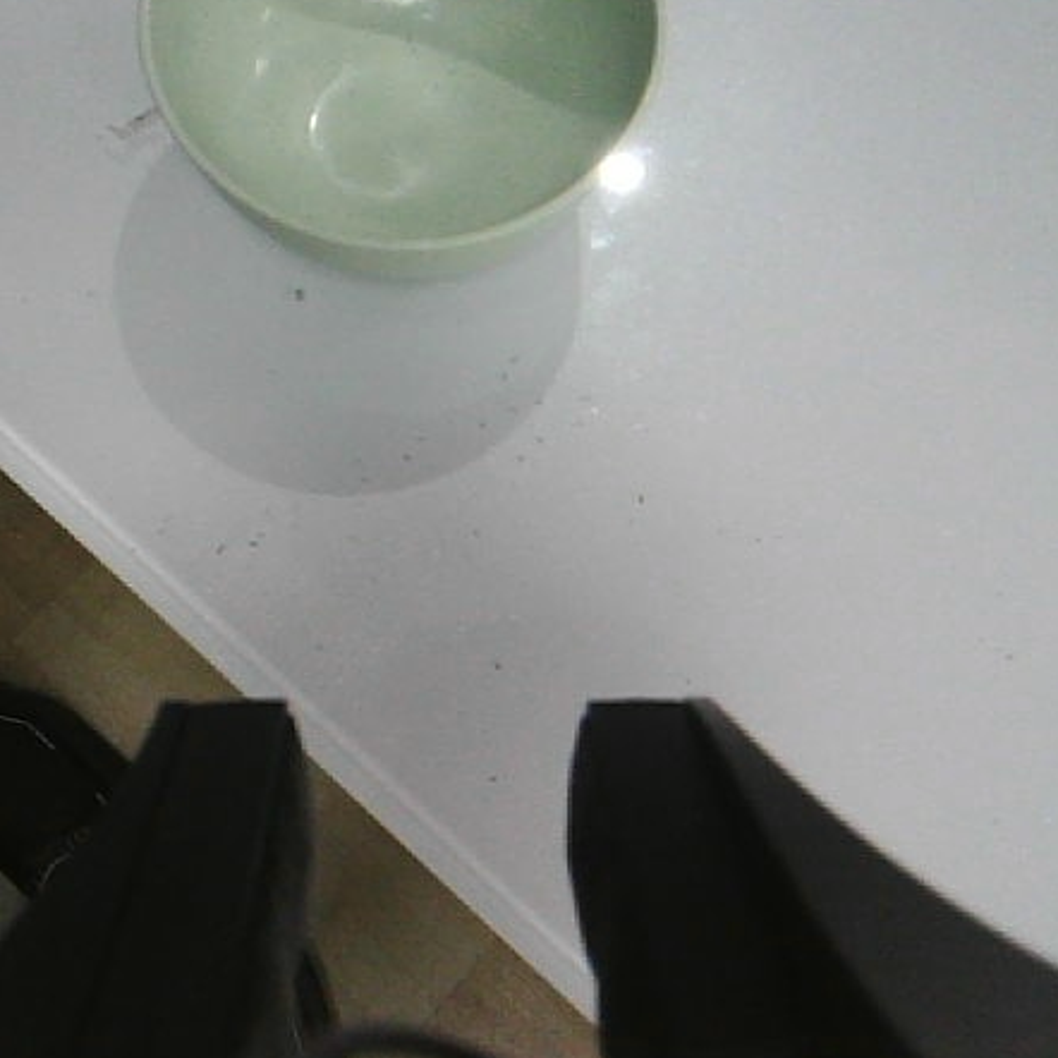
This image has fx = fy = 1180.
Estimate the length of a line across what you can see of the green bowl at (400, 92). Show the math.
Real span ≈ 11.9 cm
Edge pixels: (159, 100), (640, 100)
Span in the image = 640 - 159 = 481 px
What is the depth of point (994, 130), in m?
0.368
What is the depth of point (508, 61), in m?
0.346
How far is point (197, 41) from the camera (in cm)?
31.5
